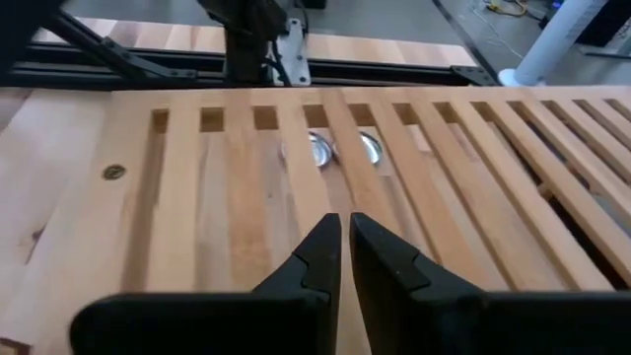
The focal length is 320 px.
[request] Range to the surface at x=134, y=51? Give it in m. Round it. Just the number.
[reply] 0.44
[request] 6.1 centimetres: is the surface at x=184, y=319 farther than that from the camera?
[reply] Nope
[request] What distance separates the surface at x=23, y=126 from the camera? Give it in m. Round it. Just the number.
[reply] 0.35
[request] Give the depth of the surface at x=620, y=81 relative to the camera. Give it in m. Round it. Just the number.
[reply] 2.23
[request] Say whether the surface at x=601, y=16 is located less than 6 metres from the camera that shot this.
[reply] Yep
